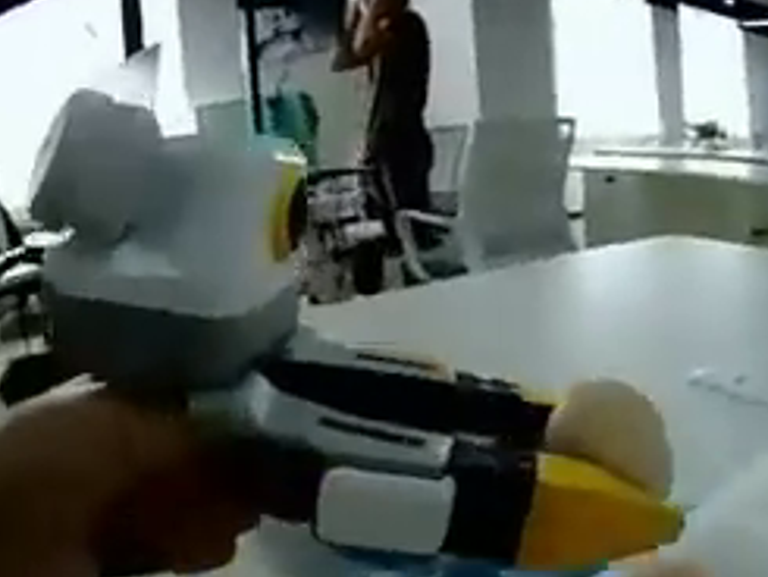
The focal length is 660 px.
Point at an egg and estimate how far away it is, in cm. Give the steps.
Position in the image: (606, 424)
Opposite edges: (558, 405), (668, 451)
Size in pixels = sqrt((668 - 558)^2 + (451 - 405)^2) = 119 px
Physical size: about 3.5 cm
Distance = focal length * physical size / size in pixels = 660 * 3.5 / 119 = 19.4 cm
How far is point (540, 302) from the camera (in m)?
0.75
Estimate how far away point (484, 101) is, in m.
4.21
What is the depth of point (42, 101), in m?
3.74
